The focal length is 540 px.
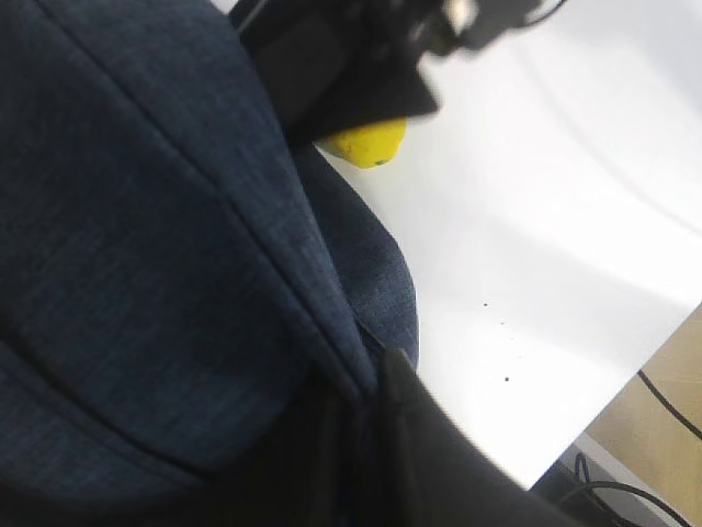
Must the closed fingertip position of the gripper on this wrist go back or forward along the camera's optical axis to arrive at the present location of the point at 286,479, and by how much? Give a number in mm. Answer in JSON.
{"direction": "back", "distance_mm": 48}

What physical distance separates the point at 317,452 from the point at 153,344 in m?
0.041

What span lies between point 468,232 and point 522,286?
2.02 inches

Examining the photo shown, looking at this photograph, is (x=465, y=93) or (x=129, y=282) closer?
(x=129, y=282)

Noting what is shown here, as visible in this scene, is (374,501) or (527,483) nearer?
(374,501)

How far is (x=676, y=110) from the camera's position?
390 millimetres

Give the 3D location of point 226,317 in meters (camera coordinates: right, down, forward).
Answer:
(-0.023, 0.013, 0.101)

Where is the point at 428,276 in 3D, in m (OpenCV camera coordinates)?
(0.048, 0.019, 0.337)

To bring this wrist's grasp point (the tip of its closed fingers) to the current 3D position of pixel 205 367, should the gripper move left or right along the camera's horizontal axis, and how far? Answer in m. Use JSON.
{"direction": "left", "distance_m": 0.030}

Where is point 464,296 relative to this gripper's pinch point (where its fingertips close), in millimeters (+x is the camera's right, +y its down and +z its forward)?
(69, -3, 223)

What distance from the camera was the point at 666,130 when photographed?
0.387 metres

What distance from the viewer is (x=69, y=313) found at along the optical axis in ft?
0.322

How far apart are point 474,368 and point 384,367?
25.2 cm

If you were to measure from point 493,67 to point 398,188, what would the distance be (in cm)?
10.3

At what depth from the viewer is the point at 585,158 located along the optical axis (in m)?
0.369

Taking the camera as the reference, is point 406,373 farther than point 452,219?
No

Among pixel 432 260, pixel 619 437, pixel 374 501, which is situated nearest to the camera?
pixel 374 501

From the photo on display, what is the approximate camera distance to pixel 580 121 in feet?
1.210

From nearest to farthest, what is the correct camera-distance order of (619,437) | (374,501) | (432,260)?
(374,501) < (432,260) < (619,437)

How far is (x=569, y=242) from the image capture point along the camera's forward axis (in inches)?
14.32

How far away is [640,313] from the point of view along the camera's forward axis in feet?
1.235

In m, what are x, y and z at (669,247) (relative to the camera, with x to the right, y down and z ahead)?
(0.225, 0.001, 0.385)

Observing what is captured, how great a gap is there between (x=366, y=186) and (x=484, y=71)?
0.110 metres

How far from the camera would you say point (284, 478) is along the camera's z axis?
0.235ft

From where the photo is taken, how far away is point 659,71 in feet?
1.271

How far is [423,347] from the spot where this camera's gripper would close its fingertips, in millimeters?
221

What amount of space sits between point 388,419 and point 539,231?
0.973 feet
